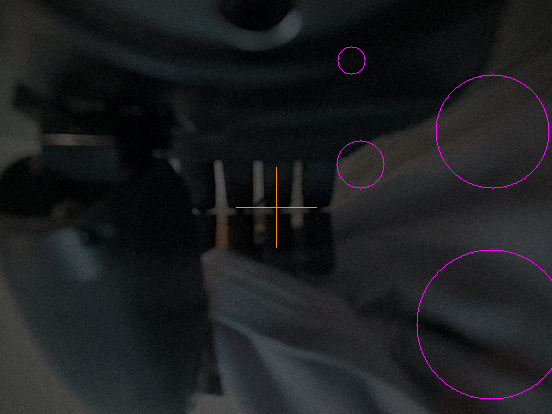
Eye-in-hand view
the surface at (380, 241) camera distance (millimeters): 170
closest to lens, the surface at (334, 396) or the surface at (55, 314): surface at (55, 314)
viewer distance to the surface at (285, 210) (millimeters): 143
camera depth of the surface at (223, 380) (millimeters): 110
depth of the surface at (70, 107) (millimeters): 61
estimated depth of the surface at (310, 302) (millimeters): 119
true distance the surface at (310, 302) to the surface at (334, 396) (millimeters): 39
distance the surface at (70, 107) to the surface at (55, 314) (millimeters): 51
